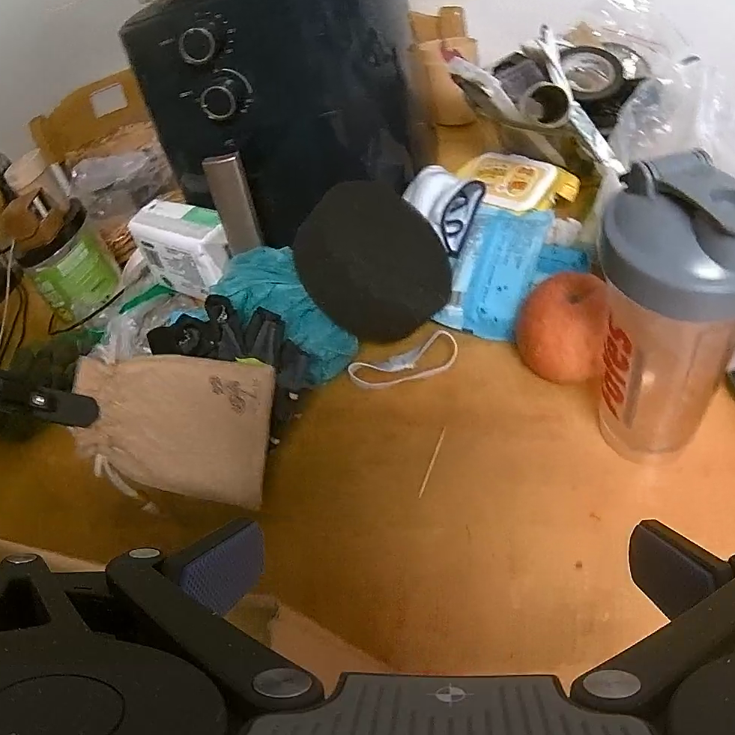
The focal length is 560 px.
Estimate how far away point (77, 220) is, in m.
0.48
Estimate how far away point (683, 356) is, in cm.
26.9
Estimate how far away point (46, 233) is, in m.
0.45
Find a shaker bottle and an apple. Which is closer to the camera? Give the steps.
Shaker bottle: at (687, 244), depth: about 22.5 cm
Apple: at (562, 315), depth: about 37.5 cm
Comparison: 22.5 < 37.5
Answer: shaker bottle
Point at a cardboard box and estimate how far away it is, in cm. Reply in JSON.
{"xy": [316, 649], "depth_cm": 17.9}
